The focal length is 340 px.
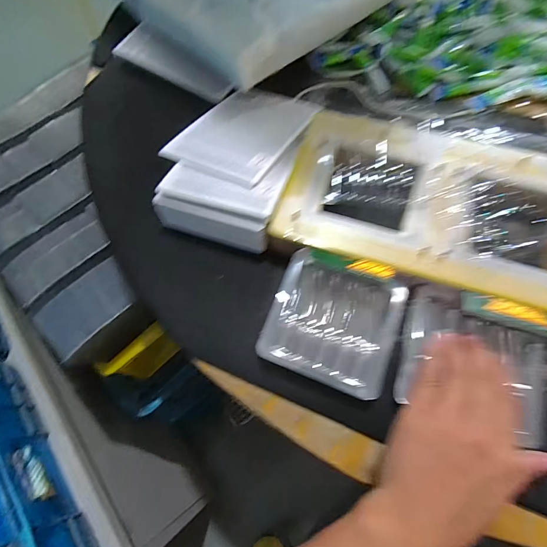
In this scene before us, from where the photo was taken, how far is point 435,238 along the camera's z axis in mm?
308

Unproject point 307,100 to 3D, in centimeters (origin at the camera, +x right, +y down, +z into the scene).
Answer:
(4.4, -22.1, 42.8)

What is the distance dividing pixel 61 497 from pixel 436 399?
445 mm

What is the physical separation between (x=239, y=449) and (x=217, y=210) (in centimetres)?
82.8

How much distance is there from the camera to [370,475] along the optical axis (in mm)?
262

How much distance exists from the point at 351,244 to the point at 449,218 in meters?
0.093

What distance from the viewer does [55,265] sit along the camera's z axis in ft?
1.574

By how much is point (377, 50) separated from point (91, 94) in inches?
15.39

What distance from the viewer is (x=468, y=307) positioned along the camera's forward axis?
11.40 inches

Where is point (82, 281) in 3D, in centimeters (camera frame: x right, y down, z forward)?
(-26.8, 1.1, 47.5)

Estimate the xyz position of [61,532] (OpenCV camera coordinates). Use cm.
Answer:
(-23.3, 28.4, 37.5)

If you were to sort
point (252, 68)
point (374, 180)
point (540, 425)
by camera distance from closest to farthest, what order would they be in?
point (540, 425)
point (374, 180)
point (252, 68)

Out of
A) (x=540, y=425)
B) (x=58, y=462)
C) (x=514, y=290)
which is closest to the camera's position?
(x=540, y=425)

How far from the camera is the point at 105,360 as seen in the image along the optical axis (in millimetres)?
483

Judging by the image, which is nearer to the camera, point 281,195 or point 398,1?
point 281,195

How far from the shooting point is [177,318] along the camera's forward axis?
321 millimetres

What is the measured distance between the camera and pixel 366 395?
270mm

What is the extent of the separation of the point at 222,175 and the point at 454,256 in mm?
228

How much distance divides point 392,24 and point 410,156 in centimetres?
24.3

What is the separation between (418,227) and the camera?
31.5cm

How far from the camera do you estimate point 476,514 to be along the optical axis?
0.219m

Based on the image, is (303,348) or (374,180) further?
(374,180)

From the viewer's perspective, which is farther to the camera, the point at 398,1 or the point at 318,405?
the point at 398,1
